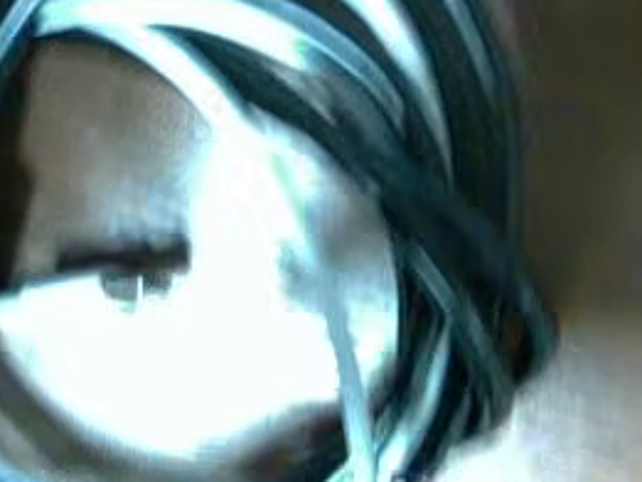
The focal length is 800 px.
camera depth of the point at [227, 207]: 0.11 m
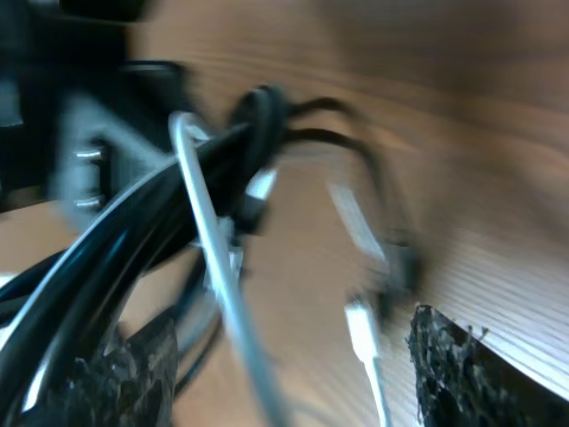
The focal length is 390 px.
camera depth of the point at [461, 394]: 0.07 m
